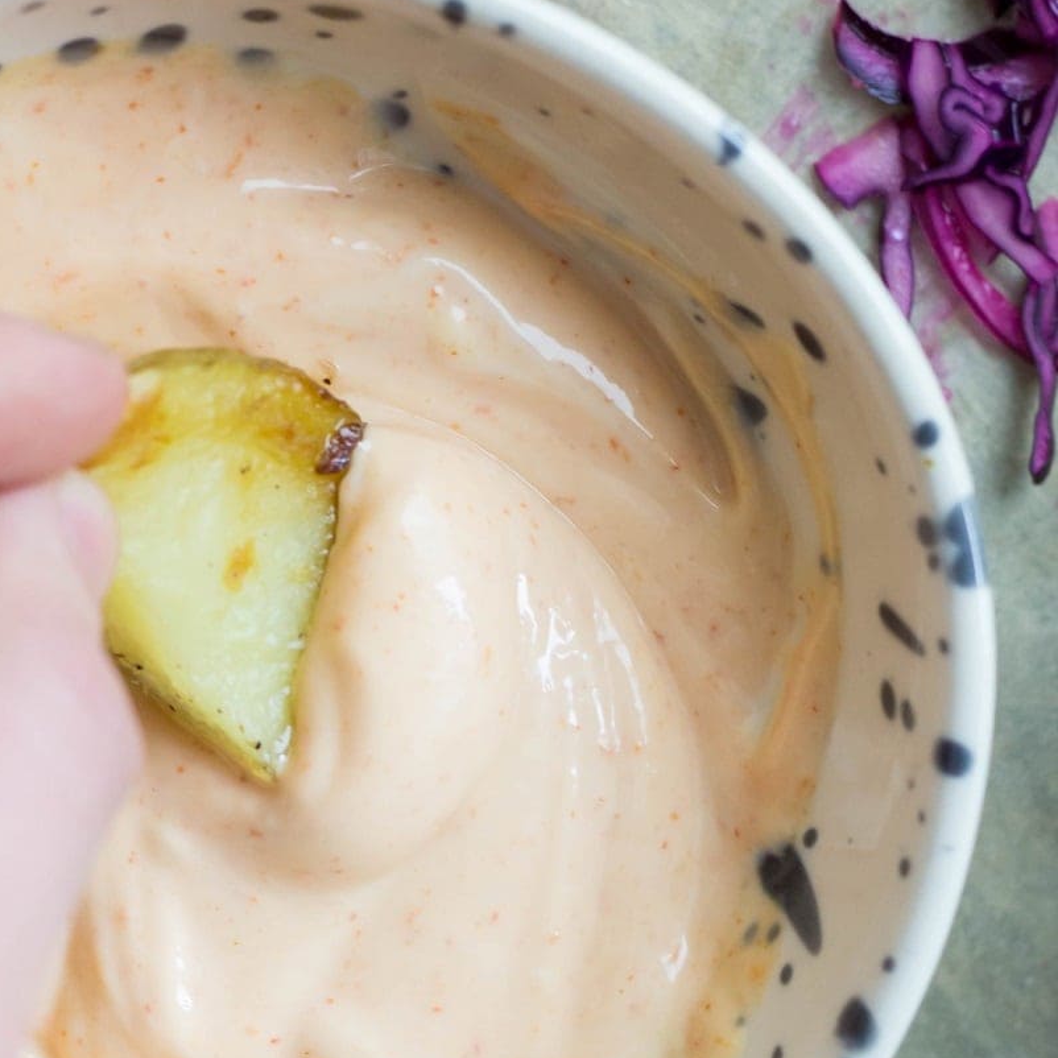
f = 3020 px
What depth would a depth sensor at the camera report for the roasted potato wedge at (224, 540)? It's roughly 280 millimeters from the lens.
